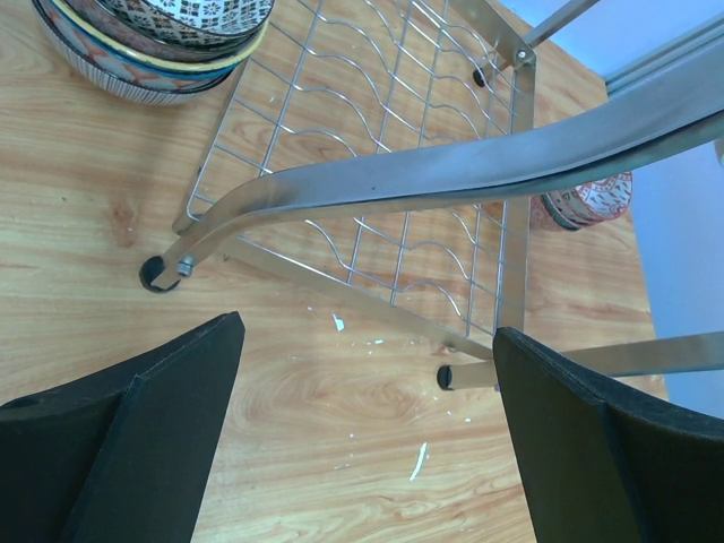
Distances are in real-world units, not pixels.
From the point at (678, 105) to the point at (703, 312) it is 79 cm.
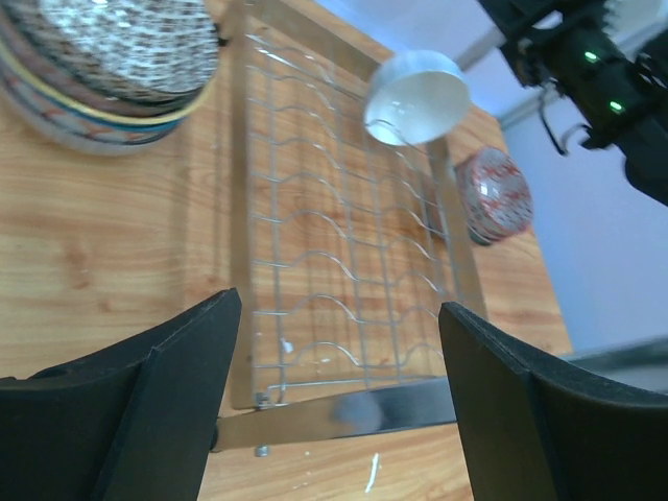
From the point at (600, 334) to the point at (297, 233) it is 67 cm.
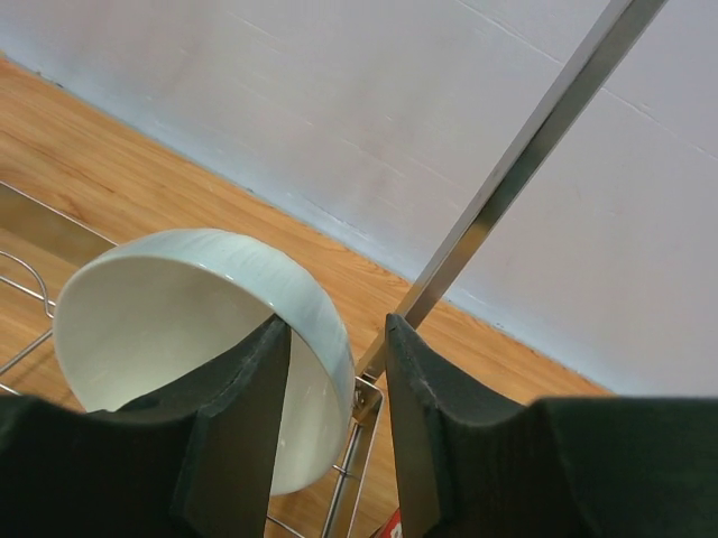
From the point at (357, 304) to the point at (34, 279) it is 24 cm.
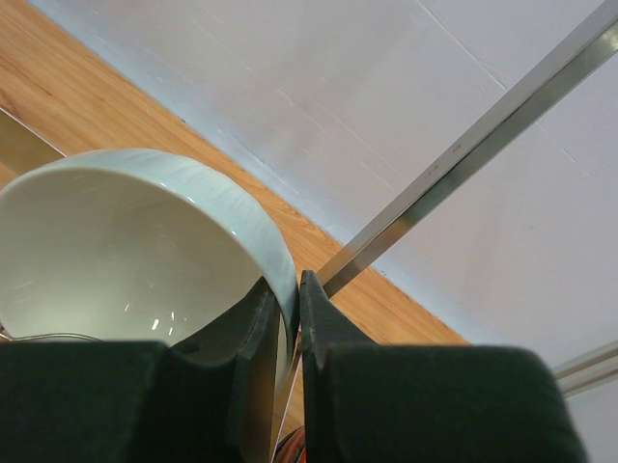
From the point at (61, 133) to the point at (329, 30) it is 26 cm.
